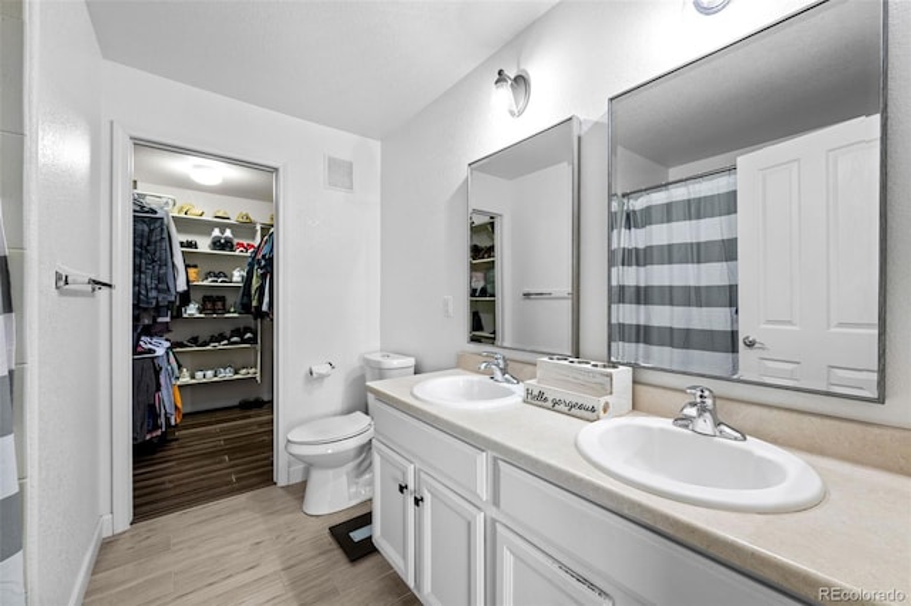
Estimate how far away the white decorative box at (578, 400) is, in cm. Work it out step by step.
Endpoints: (524, 389), (629, 411)
True span ≈ 34.5 cm
Apparent span = √((629 − 524)² + (411 − 389)²) = 107 px
Focal length ≈ 370 px
Distance = focal length × true span ÷ apparent span = 370 × 34.5 ÷ 107 = 119.3 cm
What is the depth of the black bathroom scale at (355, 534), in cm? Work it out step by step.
Endpoints: (328, 531), (372, 514)
True span ≈ 23.1 cm
Apparent span = √((372 − 328)² + (531 − 514)²) = 47 px
Distance = focal length × true span ÷ apparent span = 370 × 23.1 ÷ 47 = 181.9 cm
